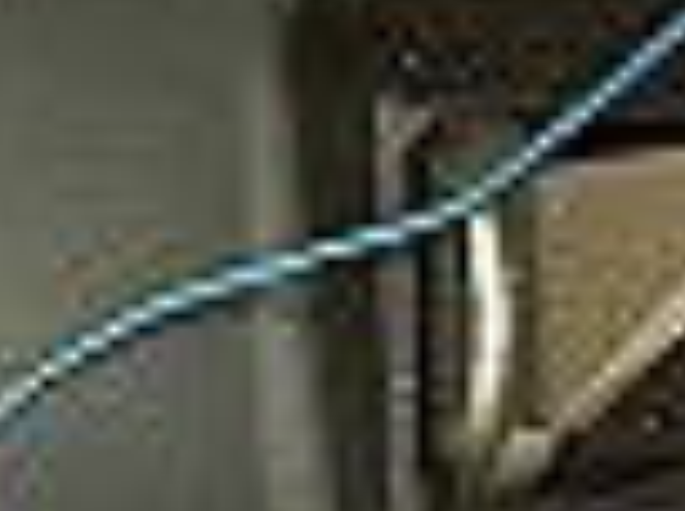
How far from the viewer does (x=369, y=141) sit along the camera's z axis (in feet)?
1.428

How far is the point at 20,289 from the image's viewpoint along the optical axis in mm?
407

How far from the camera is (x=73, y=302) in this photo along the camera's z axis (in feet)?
1.343

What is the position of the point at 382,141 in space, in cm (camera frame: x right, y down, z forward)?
(1.4, -3.8, 40.2)

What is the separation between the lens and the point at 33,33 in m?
0.423

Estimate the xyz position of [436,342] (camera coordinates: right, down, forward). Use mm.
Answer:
(30, 27, 379)

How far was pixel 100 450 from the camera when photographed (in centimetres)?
40.4

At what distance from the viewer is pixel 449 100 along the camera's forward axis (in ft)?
1.588

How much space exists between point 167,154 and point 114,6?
0.179ft

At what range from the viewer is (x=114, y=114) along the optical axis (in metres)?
0.423

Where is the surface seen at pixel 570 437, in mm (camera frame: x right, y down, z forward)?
(67, 54, 355)

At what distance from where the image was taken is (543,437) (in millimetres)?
354

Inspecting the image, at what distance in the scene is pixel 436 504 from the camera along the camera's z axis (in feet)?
1.488
